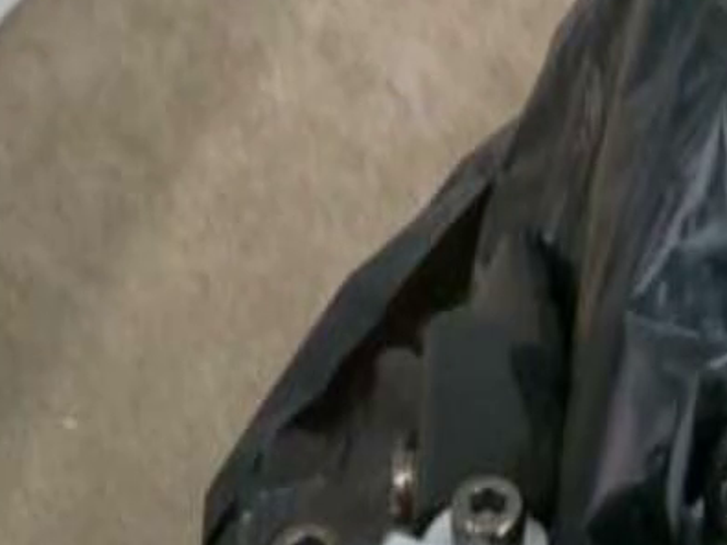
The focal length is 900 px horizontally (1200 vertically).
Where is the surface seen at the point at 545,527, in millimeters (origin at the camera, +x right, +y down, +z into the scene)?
(21, 21, 99)

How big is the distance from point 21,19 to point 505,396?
1.868 feet

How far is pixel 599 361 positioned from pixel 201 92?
55.3 centimetres

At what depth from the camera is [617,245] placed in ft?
0.332

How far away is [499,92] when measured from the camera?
0.694m

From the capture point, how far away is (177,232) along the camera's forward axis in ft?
1.901

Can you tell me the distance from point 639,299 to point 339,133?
552 mm

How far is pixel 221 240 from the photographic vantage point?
586mm

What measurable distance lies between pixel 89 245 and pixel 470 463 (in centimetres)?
49.1

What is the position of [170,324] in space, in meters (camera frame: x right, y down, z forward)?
(-0.112, 0.023, 0.555)

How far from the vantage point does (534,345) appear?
111mm

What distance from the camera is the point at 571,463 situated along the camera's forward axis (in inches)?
3.79

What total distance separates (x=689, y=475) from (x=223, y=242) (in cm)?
50.6

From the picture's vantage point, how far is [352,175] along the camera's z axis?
63.1 cm

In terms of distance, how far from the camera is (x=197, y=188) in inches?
23.49

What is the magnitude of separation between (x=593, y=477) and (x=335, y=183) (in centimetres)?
53.7

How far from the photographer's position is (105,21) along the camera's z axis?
24.71 inches

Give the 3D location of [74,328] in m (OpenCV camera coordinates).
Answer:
(-0.162, 0.024, 0.540)
